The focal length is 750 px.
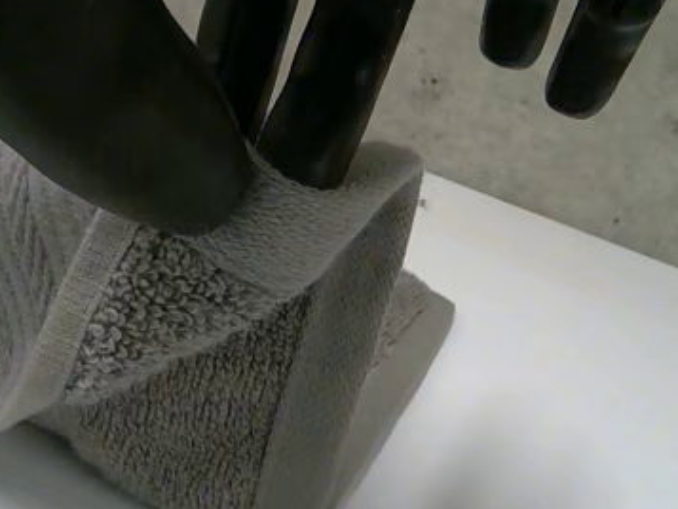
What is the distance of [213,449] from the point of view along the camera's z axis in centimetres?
23.8

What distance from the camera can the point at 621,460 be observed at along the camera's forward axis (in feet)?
1.17

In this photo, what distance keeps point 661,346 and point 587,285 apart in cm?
7.2

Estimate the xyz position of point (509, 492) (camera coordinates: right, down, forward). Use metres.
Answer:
(0.071, 0.100, 0.316)

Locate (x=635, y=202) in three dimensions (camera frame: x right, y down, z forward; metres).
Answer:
(0.241, -0.042, 0.632)

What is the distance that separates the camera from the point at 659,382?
17.08 inches

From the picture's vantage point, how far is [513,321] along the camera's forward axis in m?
0.45

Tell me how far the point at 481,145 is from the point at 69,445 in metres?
0.49

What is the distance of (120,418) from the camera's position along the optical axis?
0.24m

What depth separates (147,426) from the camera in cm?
23.9

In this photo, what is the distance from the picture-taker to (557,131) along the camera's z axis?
645 millimetres

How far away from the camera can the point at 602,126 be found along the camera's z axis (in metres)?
0.63

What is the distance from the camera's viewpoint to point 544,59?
2.081ft

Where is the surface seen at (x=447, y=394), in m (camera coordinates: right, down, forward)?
(0.052, 0.068, 0.367)

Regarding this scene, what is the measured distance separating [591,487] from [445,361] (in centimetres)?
9.4

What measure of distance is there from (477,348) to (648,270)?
0.815 ft
